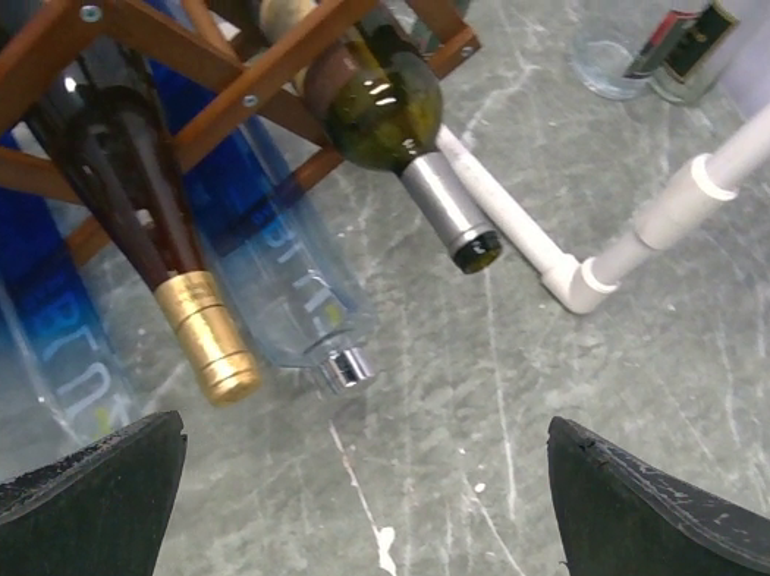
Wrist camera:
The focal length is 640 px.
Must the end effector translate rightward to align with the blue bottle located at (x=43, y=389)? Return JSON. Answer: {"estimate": false}
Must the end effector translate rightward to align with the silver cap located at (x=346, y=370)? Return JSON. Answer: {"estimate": false}
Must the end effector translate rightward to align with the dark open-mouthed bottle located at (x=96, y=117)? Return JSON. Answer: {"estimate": false}
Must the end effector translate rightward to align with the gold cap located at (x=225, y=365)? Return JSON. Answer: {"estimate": false}
